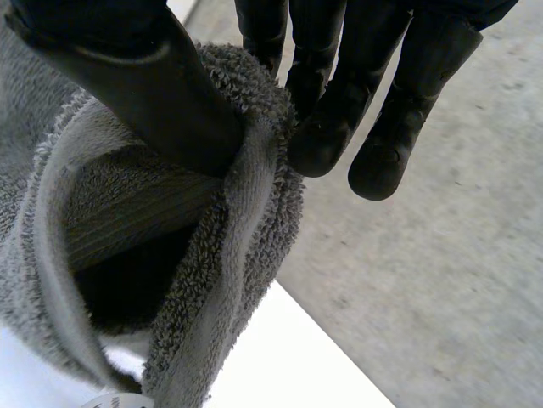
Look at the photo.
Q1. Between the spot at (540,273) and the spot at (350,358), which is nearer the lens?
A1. The spot at (540,273).

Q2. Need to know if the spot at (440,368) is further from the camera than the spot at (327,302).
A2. No.

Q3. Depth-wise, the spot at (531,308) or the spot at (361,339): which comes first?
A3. The spot at (531,308).

